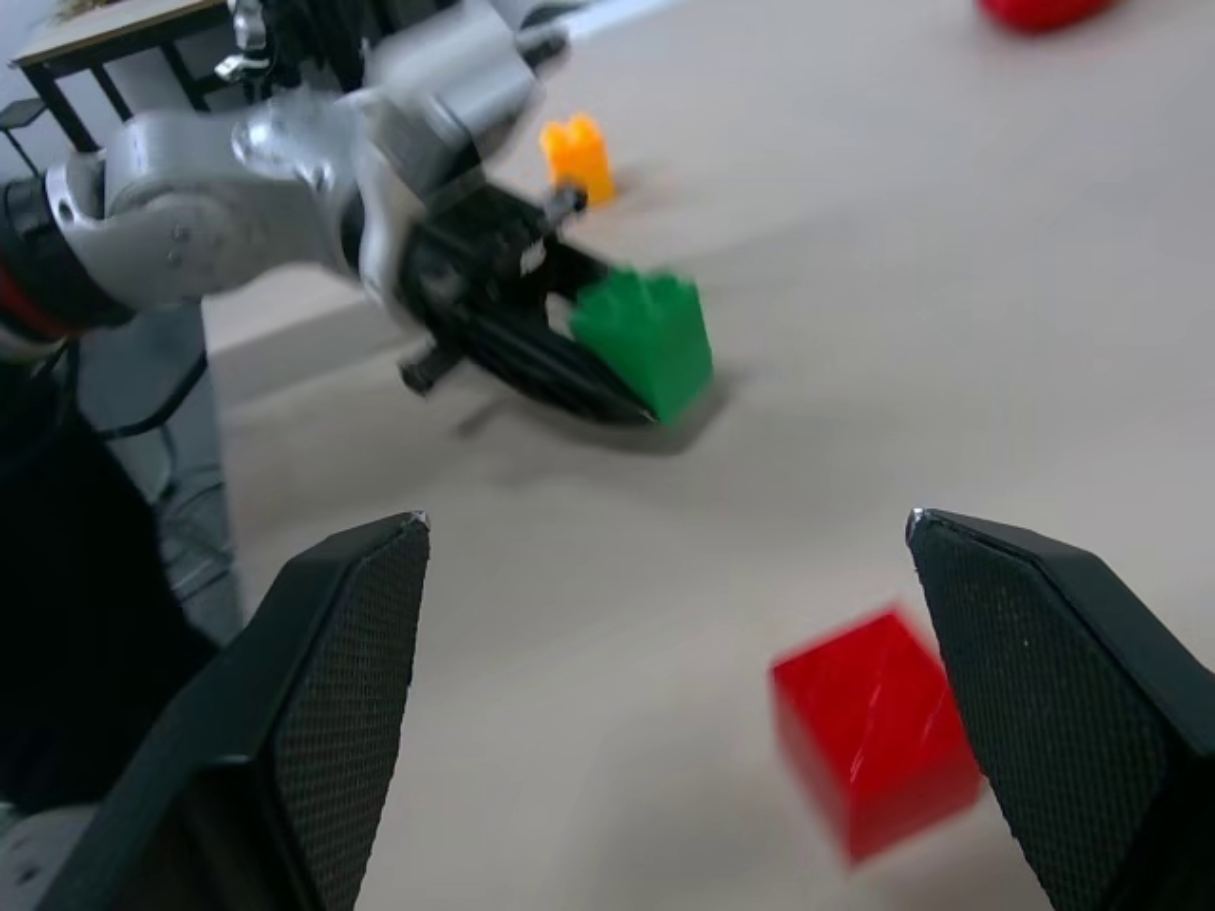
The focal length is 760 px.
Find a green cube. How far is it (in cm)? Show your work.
Position in the image: (638, 321)
Edge pixels: (604, 281), (707, 384)
Size in pixels = √((707 − 604)² + (384 − 281)²) = 146 px
Actual size ≈ 5.0 cm
Depth = focal length × actual size / size in pixels = 760 × 5.0 / 146 = 26.0 cm
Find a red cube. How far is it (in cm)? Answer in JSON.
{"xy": [870, 731], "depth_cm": 13.5}
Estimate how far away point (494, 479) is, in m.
0.263
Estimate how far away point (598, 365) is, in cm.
25.1
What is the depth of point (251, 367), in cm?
36.4
